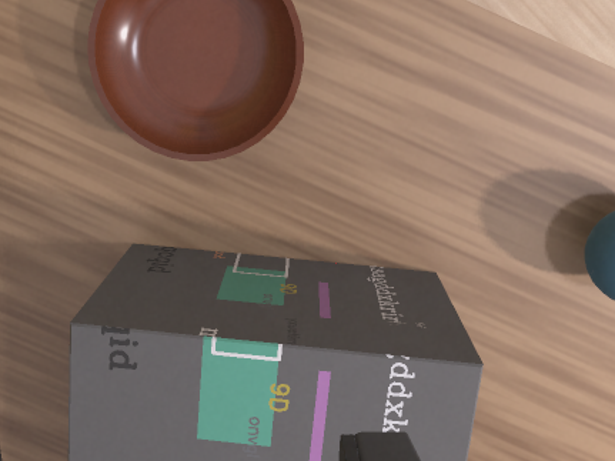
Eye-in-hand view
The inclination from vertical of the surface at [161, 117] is 52 deg.
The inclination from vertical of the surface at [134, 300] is 0 deg.
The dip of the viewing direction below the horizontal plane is 74 deg.
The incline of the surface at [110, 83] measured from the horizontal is 54 deg.
